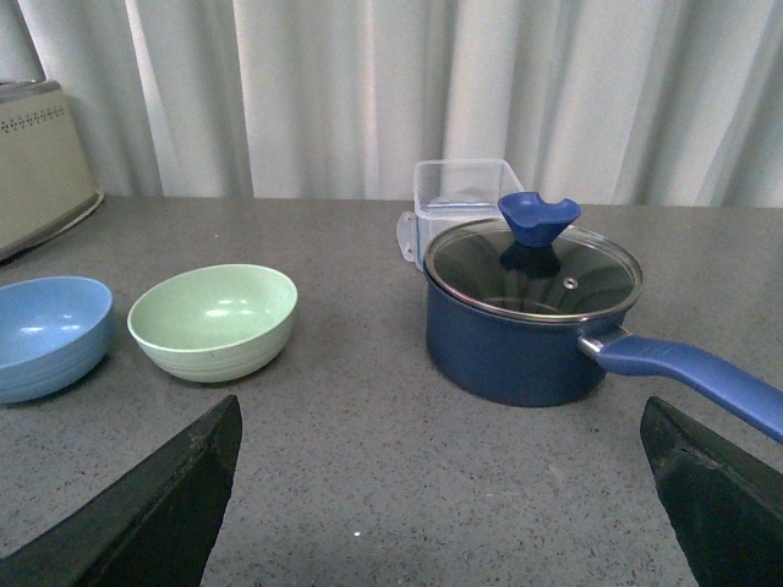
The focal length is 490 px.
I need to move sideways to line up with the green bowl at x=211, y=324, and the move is 18cm left.
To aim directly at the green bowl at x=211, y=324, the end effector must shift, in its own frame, down.
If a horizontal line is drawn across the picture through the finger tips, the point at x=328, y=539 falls below it.
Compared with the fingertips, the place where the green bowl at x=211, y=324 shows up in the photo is higher.
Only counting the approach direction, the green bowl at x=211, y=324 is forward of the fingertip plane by 30cm.
